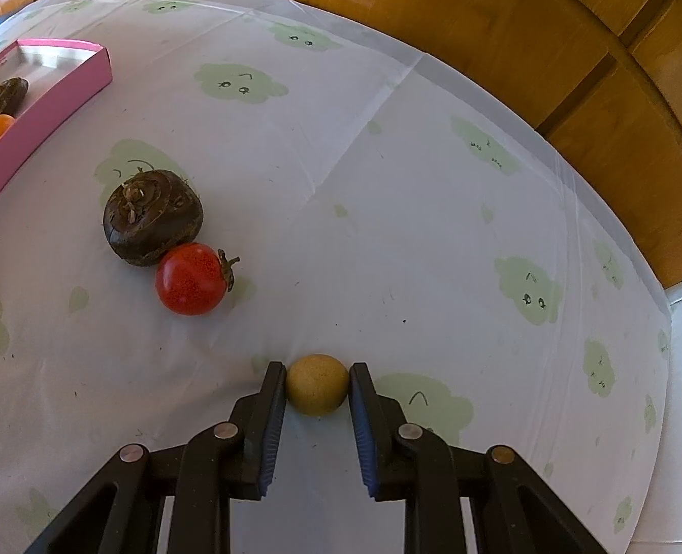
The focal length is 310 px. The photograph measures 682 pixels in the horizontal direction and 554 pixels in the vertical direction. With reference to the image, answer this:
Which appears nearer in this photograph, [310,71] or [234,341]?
[234,341]

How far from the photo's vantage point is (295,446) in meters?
0.110

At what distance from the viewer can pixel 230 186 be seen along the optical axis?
0.143 meters

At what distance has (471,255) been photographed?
172 millimetres

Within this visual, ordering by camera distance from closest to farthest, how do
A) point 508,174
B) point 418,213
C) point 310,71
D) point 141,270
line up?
point 141,270 → point 418,213 → point 310,71 → point 508,174

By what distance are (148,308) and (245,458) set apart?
0.259 feet

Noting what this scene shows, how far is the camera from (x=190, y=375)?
108 mm

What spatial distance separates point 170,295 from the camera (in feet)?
0.338

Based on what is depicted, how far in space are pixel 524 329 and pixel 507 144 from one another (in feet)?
0.557

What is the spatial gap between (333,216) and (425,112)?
0.132 metres

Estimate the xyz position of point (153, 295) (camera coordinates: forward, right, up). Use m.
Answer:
(0.114, -0.079, -0.007)

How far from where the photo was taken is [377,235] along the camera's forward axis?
0.156m

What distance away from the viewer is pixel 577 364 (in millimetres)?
174

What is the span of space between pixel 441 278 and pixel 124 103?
223mm

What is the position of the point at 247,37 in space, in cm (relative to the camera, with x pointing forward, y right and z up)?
(19.5, -7.4, 20.2)

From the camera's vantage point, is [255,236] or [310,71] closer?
[255,236]

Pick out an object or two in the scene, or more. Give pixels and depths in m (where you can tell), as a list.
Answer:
- white cloth [374, 187]: 0.167 m
- red tomato [192, 280]: 0.103 m
- tan longan [316, 384]: 0.105 m
- dark water chestnut [151, 216]

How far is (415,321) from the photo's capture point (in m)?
0.145
